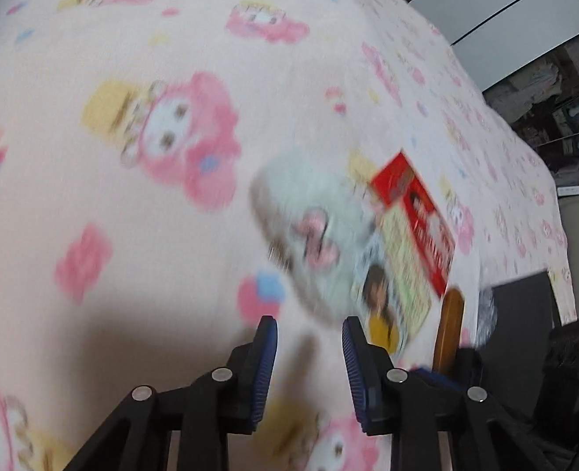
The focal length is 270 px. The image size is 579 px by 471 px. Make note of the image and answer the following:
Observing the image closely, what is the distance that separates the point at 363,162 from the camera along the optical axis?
0.693 feet

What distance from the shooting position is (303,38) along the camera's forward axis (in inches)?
8.29

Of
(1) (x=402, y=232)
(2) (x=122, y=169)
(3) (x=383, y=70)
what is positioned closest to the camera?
(2) (x=122, y=169)

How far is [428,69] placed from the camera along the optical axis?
1.567 ft

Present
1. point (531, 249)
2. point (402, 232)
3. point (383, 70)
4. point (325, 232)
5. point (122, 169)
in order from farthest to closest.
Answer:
point (531, 249) > point (383, 70) > point (402, 232) > point (325, 232) > point (122, 169)

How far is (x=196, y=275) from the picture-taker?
0.396ft

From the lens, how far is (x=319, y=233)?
168mm

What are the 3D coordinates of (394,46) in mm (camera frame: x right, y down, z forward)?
(195, -376, 405)

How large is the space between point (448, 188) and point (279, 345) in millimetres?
303

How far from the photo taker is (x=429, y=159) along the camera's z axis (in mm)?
297

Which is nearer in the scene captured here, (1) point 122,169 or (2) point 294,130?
(1) point 122,169

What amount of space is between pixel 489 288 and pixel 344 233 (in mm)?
284

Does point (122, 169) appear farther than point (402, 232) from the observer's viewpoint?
No

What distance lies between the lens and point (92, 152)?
0.104m

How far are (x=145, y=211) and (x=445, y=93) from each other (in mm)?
634

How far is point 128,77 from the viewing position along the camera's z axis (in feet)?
0.402

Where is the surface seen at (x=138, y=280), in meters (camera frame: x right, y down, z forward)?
(-0.067, 0.018, 0.105)

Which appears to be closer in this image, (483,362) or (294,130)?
(294,130)

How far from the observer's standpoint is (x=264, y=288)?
14.0 centimetres

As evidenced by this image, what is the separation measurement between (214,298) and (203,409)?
2.59 inches

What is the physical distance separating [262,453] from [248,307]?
82 mm

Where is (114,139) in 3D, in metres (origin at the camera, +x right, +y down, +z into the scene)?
(-0.090, -0.051, 0.111)

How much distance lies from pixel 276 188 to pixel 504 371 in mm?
316
